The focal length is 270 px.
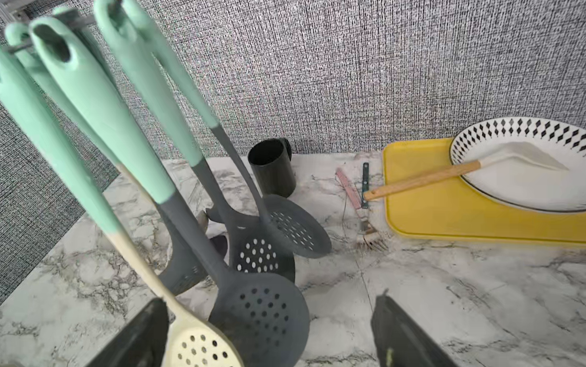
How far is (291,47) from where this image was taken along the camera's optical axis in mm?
525

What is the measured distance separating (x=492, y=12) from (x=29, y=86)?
566 mm

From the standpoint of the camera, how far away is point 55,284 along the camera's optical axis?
1.893 ft

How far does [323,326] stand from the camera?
400 mm

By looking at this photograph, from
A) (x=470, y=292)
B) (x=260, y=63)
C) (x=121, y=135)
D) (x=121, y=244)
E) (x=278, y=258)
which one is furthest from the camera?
(x=260, y=63)

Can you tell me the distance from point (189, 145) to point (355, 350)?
0.332 metres

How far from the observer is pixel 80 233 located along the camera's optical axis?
0.683 metres

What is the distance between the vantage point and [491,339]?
349 mm

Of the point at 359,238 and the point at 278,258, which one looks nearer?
the point at 278,258

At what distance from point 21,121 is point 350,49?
50.0cm

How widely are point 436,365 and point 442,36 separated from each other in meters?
0.520

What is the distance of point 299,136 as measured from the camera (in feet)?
2.172

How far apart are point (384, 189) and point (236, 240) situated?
29.9 centimetres

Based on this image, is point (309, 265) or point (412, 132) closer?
point (309, 265)

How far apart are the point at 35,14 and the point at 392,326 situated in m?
0.961

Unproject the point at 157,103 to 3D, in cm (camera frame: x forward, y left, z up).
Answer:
(15.7, 8.5, 4.6)

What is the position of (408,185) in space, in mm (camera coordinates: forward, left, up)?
(508, -208, -1)

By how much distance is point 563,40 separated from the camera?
426 mm

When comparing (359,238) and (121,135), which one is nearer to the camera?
(121,135)

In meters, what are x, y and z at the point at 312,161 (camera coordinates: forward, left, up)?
(0.654, -0.045, 0.052)

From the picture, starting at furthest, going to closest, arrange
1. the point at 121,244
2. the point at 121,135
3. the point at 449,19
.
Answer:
the point at 449,19
the point at 121,244
the point at 121,135

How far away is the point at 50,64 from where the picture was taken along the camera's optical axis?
0.114 metres

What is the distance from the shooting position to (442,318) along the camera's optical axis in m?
0.374
